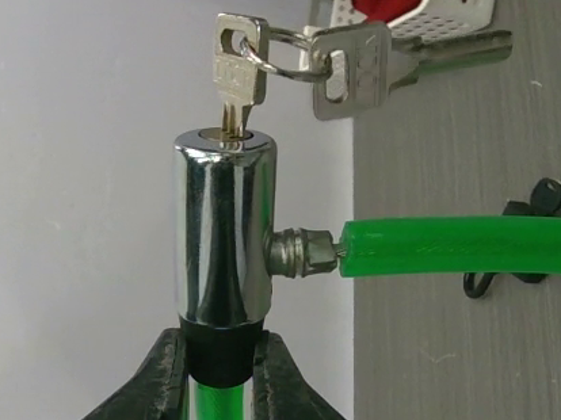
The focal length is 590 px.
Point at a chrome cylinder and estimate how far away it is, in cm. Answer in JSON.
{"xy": [225, 165], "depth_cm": 11.3}
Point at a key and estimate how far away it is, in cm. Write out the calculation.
Position in the image: (241, 80)
Opposite edges: (234, 137), (244, 16)
Span in the image = sqrt((244 - 234)^2 + (137 - 16)^2) = 121 px
Real span ≈ 2.2 cm
Distance = focal length * real span / span in the image = 590 * 2.2 / 121 = 10.7 cm
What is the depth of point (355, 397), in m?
0.72
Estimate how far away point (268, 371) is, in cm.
11.2
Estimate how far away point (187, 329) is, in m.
0.13
